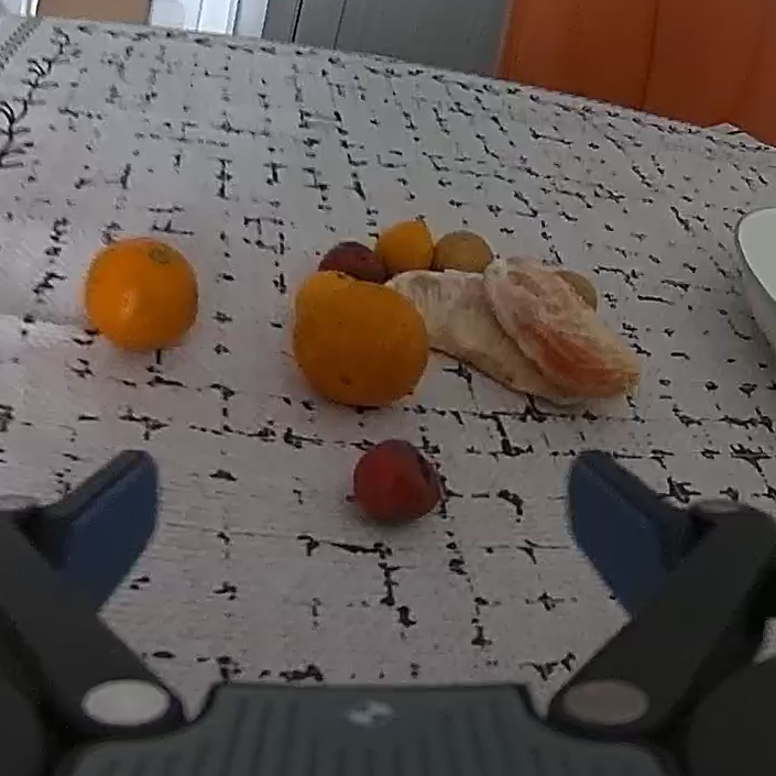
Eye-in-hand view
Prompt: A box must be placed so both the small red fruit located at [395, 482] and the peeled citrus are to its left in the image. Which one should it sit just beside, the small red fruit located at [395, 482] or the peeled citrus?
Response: the peeled citrus

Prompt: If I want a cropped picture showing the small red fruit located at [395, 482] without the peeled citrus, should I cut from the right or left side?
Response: right

